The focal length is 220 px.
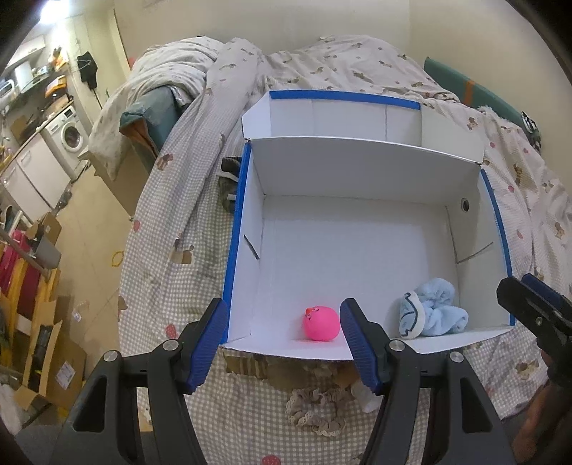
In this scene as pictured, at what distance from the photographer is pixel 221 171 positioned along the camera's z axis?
1.328 feet

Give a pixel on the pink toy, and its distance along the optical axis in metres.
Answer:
(321,323), 0.241 metres

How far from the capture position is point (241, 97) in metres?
0.58

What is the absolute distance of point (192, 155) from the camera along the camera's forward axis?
16.24 inches

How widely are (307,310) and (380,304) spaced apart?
0.11 m

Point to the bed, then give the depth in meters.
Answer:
[200,272], 0.324 meters

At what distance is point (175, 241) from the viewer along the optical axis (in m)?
0.34

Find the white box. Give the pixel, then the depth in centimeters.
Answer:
[358,250], 30.5 centimeters

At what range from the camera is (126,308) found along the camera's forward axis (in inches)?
11.69

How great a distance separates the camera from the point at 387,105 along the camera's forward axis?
0.37 metres

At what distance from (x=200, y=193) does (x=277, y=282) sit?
0.768 feet

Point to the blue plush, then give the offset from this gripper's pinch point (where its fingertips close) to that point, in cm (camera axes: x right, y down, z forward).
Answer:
[434,313], offset (19.5, 5.5, 9.5)

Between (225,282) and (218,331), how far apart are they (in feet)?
0.30

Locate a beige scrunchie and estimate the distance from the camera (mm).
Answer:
(316, 408), 206 mm

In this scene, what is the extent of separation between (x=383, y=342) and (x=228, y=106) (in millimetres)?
650

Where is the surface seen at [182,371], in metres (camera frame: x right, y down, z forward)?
(-0.036, 0.045, 0.062)

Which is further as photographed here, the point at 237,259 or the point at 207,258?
the point at 207,258

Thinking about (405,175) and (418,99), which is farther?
(418,99)

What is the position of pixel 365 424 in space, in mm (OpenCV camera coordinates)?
(97, 214, 181)

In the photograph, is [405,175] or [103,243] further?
[103,243]

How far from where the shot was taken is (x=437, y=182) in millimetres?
265

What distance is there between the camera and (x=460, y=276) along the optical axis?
26.4 centimetres
